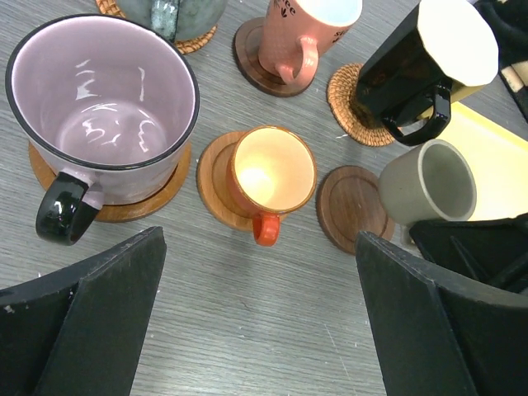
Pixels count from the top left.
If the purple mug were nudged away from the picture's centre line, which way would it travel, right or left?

left

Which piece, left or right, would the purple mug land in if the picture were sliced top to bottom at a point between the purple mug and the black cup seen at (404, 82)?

left

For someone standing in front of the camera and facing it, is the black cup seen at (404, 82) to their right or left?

left

